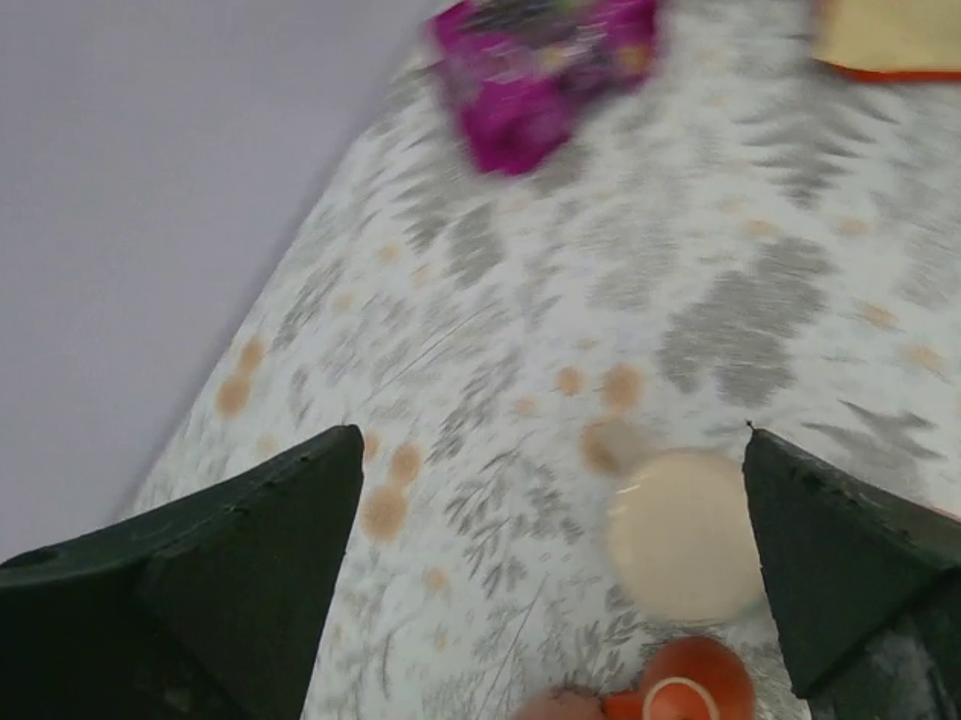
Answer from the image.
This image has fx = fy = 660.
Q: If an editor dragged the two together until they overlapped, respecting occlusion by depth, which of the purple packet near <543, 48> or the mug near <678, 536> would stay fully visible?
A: The mug.
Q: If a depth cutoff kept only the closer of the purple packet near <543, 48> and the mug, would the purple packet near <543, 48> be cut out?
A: Yes.
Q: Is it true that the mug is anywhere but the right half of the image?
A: No.
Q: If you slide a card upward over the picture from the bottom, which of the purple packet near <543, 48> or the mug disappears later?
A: The purple packet.
